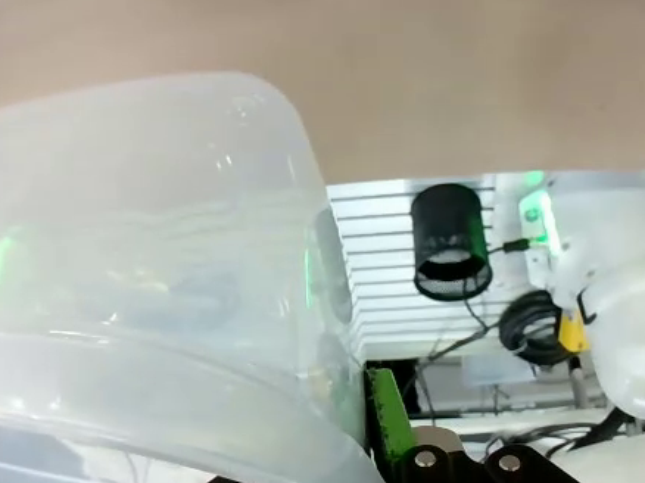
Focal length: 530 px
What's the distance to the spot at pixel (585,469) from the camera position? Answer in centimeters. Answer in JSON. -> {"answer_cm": 29.6}
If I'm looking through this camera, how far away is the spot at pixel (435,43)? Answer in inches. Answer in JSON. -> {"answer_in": 11.4}
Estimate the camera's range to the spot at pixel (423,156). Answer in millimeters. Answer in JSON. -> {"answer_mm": 353}
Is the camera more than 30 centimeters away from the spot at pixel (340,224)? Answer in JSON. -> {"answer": true}
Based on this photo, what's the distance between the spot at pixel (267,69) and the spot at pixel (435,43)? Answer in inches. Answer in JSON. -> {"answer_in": 3.9}
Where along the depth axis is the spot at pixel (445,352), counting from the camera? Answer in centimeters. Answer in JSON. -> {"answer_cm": 78.9}
